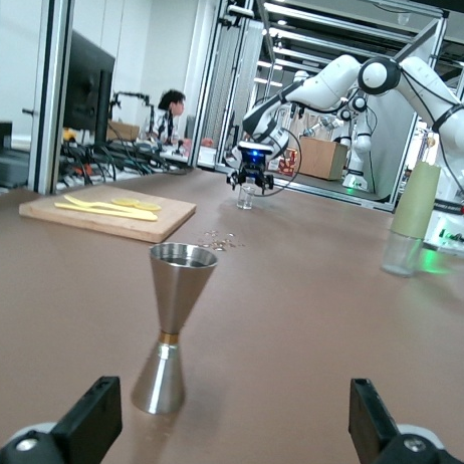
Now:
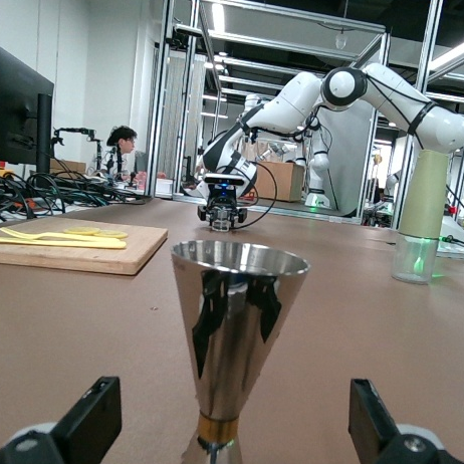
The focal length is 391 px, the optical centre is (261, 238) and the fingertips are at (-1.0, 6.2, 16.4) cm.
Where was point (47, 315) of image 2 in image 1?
[95, 267]
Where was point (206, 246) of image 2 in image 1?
[170, 246]
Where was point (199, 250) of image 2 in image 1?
[165, 249]
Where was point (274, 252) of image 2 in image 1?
[204, 251]
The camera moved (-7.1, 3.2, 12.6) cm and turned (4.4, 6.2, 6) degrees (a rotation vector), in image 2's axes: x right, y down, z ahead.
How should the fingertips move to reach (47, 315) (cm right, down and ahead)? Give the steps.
In image 1: (95, 267)
Lens distortion: small
Without the rotation = (95, 267) rotated by (-4.4, -6.2, -6) degrees = (46, 321)
Shift in y = 321 - 315 = 6 px, too small to triangulate
Depth ≈ 33.8 cm
Right of the camera ≈ -18.7 cm
Down from the camera ≈ 6.8 cm
Offset = (right, down, depth) - fingertips = (-18.7, 6.8, 33.8) - (-1.0, 6.2, 16.4) = (-17.7, 0.6, 17.4) cm
Is that point where the fingertips would close? no
